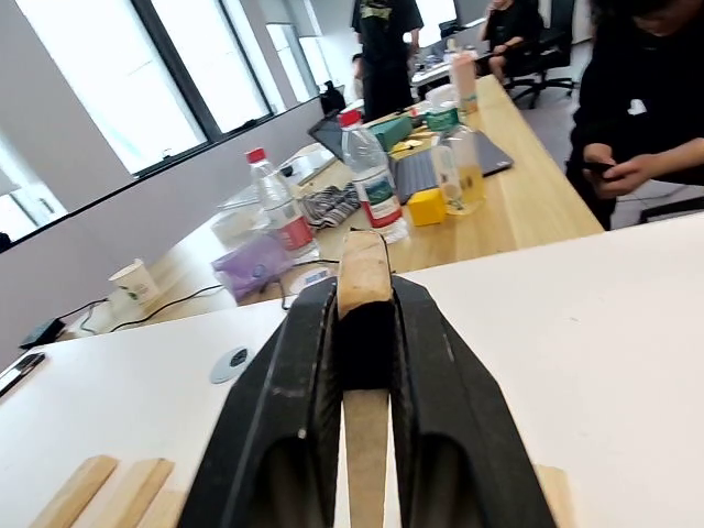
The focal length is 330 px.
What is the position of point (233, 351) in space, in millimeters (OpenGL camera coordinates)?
(-175, -108, -461)

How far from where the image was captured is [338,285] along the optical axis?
3.13 inches

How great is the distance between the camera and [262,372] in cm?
6.2

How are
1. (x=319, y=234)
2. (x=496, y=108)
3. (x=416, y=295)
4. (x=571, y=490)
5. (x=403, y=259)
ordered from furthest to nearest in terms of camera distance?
(x=496, y=108) > (x=319, y=234) > (x=403, y=259) > (x=571, y=490) > (x=416, y=295)

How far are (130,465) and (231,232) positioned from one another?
2.490ft

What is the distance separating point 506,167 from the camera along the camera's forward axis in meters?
0.66

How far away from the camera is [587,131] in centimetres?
92.6

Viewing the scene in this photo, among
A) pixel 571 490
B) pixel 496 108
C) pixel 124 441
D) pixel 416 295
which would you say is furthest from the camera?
pixel 496 108

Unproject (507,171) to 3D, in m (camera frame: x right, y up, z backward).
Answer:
(0.284, 0.197, -0.650)

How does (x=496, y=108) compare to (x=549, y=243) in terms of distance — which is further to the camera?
(x=496, y=108)

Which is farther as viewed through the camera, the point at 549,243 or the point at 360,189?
the point at 360,189

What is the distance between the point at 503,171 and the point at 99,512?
76.4cm

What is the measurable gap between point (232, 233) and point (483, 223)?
30.30 inches

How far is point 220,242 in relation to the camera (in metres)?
1.02

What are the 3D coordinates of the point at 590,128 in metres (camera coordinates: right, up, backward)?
(0.634, 0.400, -0.925)

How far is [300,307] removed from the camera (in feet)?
0.24

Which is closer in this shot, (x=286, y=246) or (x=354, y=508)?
(x=354, y=508)

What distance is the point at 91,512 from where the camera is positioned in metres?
0.32

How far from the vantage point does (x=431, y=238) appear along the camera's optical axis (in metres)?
0.55

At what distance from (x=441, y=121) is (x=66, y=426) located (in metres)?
0.70

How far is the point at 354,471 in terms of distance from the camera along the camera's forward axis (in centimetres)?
8.8

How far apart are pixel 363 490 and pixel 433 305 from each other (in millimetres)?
56

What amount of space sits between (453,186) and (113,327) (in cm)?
79.1
